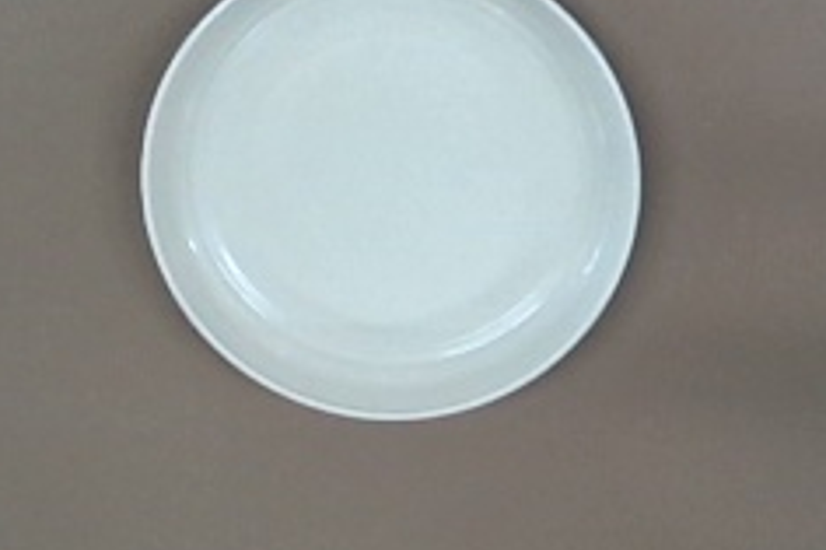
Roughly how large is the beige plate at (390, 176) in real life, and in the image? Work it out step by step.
Physical size ≈ 20.0 cm
Opposite edges: (216, 4), (565, 353)
Apparent size = √((565 − 216)² + (353 − 4)²) = 494 px
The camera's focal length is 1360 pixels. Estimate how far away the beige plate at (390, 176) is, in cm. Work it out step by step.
Depth = focal length × physical size ÷ apparent size = 1360 × 20.0 ÷ 494 = 55.1 cm
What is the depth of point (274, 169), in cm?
55.9
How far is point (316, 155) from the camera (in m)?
0.56
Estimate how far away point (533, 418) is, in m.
0.59
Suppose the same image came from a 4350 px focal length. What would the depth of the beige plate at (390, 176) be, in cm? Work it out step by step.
Depth = focal length × physical size ÷ apparent size = 4350 × 20.0 ÷ 494 = 176.1 cm
